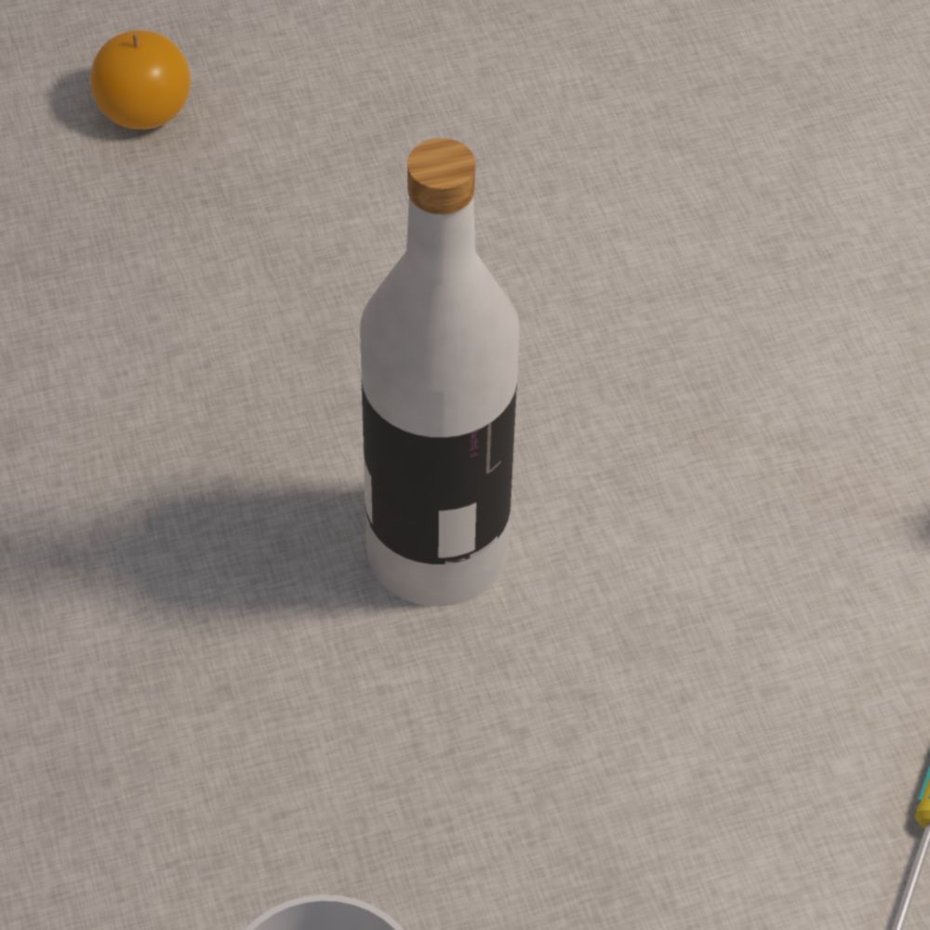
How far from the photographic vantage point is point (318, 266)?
146.2cm

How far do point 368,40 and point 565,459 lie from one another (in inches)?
13.44

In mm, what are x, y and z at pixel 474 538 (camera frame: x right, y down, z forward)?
(5, 38, 1284)

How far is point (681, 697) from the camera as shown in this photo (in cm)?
129.6

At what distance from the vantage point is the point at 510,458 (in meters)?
1.262

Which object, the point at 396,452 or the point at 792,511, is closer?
the point at 396,452

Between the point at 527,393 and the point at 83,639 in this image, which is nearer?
the point at 83,639

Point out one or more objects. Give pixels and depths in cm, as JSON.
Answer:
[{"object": "bottle", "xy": [439, 397], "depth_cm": 117.9}]

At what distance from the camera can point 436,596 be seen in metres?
1.319

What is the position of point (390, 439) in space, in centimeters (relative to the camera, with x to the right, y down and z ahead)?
(-3.6, -1.2, 122.0)

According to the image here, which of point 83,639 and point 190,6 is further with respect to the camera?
point 190,6

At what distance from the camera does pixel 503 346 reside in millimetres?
1181

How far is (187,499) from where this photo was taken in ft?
4.475

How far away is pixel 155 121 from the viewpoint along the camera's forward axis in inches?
59.02

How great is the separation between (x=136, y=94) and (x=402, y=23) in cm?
19.1

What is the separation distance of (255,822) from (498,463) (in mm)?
215

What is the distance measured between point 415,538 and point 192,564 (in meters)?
0.135

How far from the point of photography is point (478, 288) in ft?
3.801
